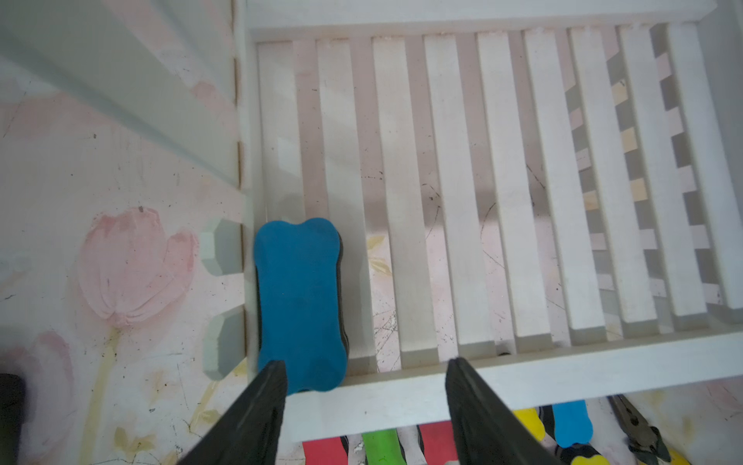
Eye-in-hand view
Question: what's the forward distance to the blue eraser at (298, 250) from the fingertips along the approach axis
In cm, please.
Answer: 3.7 cm

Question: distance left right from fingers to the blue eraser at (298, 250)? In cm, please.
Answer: 3.1 cm to the left

